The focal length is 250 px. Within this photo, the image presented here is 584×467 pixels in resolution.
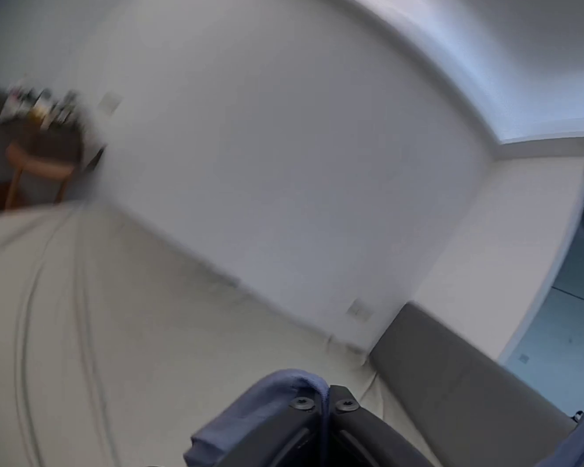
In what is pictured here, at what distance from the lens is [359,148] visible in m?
1.47

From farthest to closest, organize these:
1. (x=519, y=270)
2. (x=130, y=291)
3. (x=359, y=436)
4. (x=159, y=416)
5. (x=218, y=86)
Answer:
1. (x=218, y=86)
2. (x=519, y=270)
3. (x=130, y=291)
4. (x=159, y=416)
5. (x=359, y=436)

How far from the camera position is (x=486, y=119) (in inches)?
53.76

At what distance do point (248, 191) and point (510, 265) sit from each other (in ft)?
5.03

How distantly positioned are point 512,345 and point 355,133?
1478 millimetres

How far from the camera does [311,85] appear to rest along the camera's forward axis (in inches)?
55.00

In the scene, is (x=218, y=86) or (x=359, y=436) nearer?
(x=359, y=436)

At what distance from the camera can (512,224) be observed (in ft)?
3.65

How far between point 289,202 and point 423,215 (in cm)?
91.5

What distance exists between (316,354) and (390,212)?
0.99 m

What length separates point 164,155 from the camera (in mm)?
1370

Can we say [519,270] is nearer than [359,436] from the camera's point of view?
No

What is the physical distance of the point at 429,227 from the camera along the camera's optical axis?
5.191ft

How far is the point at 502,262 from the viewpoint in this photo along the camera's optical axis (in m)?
1.05

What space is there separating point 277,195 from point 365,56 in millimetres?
1122

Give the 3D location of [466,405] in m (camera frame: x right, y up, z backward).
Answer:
(0.730, -0.714, -0.702)

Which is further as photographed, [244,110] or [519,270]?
[244,110]

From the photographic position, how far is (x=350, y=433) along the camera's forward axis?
61mm

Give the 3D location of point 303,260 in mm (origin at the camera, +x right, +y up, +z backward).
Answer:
(72, -167, -1522)

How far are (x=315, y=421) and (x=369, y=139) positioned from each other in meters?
1.62

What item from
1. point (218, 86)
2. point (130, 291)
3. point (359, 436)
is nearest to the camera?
point (359, 436)

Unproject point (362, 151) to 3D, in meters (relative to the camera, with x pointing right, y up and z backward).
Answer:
(0.423, 0.526, -1.478)

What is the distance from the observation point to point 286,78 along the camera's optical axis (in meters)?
1.38
